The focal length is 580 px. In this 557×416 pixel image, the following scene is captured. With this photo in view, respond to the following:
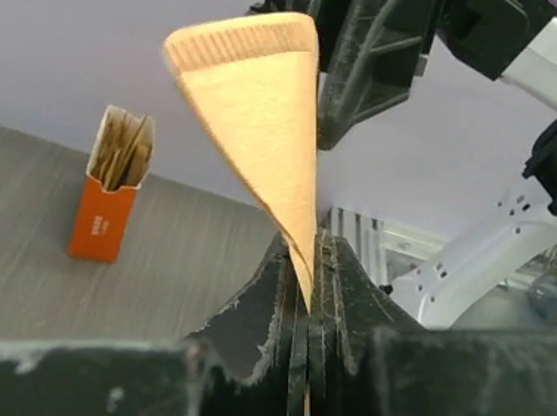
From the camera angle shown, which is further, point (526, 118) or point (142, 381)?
point (526, 118)

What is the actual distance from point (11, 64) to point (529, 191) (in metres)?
0.69

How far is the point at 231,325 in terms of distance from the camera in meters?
0.09

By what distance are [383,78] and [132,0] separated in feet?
1.99

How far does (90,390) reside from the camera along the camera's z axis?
0.03 m

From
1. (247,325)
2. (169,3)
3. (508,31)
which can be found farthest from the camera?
(169,3)

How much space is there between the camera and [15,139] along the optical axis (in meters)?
0.82

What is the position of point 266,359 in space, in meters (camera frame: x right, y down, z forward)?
(-0.001, 0.017, 0.069)

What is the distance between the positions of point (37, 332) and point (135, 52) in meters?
0.38

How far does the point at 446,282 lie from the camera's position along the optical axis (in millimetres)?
563

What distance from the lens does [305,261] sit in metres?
0.11

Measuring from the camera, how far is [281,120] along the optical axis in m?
0.12

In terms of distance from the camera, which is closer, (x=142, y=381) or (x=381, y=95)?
(x=142, y=381)

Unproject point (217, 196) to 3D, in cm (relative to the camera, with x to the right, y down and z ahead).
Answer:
(-8.8, -1.7, 86.6)

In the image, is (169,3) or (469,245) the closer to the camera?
(469,245)

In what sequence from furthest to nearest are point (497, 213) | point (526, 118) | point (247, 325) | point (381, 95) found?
point (526, 118)
point (497, 213)
point (381, 95)
point (247, 325)

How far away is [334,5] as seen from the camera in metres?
0.21

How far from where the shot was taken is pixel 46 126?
2.882 feet

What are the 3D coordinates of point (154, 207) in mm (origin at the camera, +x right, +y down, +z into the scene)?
(-168, -2, 810)

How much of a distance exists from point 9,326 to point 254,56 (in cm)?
59.3

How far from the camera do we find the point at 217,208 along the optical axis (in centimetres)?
85.0

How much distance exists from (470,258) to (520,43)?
27.3 centimetres

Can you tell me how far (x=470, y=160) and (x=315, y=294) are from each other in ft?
2.67
